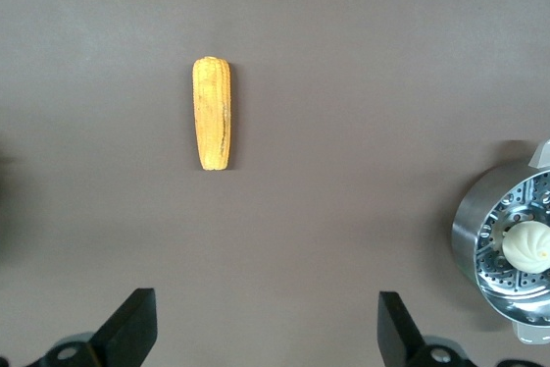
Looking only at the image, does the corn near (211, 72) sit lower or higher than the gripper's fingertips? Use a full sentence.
In the image, the corn near (211, 72) appears higher than the gripper's fingertips.
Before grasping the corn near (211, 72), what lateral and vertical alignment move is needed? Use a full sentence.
Depth aside, aligning with the corn needs a move of 97 mm left and 139 mm up.
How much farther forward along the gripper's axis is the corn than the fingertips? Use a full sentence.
The fingertips would draw level with the corn after a forward move of 353 mm.
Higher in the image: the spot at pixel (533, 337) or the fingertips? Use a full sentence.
The fingertips are higher in the image.
